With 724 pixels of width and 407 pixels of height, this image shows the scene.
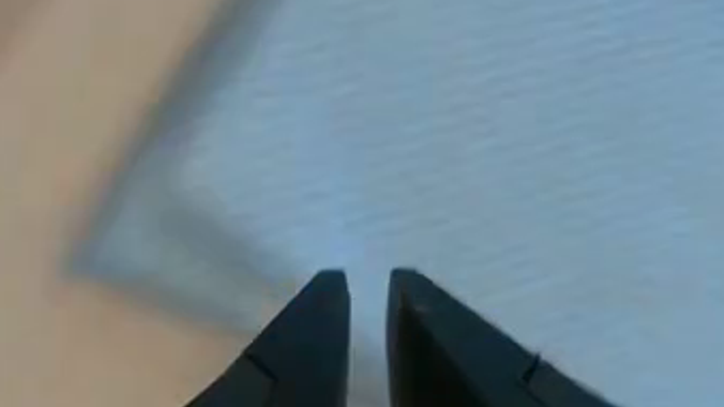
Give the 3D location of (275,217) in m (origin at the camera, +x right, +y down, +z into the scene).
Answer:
(-0.026, 0.004, 0.200)

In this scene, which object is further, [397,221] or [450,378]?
[397,221]

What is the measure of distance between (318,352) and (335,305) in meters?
0.015

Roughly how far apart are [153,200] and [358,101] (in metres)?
0.066

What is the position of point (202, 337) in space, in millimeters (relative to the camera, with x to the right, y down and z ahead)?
(-46, 38, 197)

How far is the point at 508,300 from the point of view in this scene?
21.5cm

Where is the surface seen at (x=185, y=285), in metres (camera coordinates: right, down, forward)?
(-0.051, 0.024, 0.195)

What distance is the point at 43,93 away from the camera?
7.33 inches

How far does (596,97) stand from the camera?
0.219m

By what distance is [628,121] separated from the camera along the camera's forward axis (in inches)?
8.71

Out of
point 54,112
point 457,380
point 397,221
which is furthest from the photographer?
point 397,221

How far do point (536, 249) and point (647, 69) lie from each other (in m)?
0.066

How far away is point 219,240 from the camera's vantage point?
0.197 meters

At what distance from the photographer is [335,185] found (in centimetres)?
20.3

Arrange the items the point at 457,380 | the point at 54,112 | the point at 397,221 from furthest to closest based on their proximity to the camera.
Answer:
the point at 397,221
the point at 54,112
the point at 457,380

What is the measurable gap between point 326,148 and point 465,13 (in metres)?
0.059

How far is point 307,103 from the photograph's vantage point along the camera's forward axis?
20.1 centimetres

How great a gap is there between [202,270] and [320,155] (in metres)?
0.048

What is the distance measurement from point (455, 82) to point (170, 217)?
9.3cm

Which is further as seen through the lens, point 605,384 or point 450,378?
point 605,384

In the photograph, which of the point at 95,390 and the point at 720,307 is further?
the point at 720,307

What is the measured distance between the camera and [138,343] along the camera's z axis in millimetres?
193

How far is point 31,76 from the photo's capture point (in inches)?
7.30
